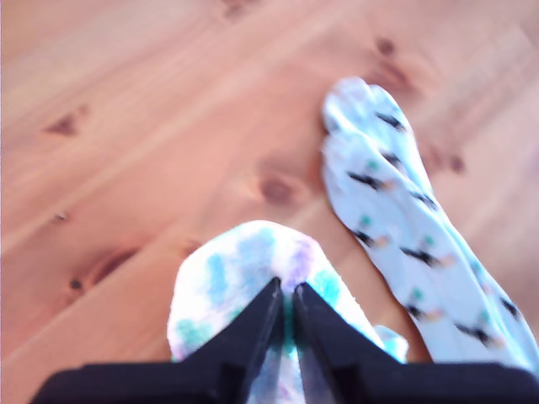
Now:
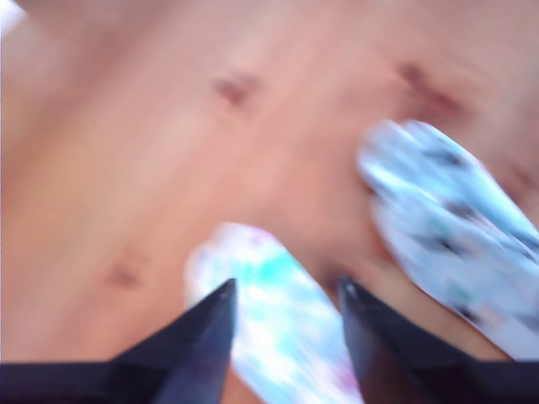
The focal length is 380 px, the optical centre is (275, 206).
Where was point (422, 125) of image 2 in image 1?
[384, 93]
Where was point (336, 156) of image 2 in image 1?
[307, 93]
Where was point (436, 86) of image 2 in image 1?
[400, 65]
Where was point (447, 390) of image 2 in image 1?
on the gripper
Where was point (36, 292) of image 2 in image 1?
out of view
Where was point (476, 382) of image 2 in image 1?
on the gripper
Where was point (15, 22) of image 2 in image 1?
out of view
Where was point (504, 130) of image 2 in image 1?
[436, 119]
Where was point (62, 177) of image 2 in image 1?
out of view
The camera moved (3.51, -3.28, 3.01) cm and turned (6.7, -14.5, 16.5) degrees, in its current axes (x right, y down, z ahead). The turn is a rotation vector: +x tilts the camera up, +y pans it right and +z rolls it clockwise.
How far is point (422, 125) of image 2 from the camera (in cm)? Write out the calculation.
Match in image 1: (384, 93)
Lens distortion: small
Corrected for the turn = (384, 93) rotated by (-6.7, 14.5, -16.5) degrees = (457, 89)
Parallax in y = 89 − 125 = -36 px
Pixels from centre = 89 − 206 = -117 px
Depth = (focal length × move down − pixels from centre × move ahead) / parallax = (380 × (-3.28) − (-117) × 3.01) / (-36) = (-1246.4 − (-352.17)) / (-36) = -894.23 / (-36) = 24.8 cm
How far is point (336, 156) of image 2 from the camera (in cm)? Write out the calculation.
Match in image 1: (307, 93)
Lens distortion: small
Corrected for the turn = (307, 93) rotated by (-6.7, 14.5, -16.5) degrees = (376, 117)
Parallax in x = 376 − 336 = 40 px
Pixels from centre = 376 − 275 = 101 px
Depth = (focal length × move right − pixels from centre × move ahead) / parallax = (380 × 3.51 − 101 × 3.01) / 40 = (1333.8 − 304.01) / 40 = 1029.79 / 40 = 25.7 cm
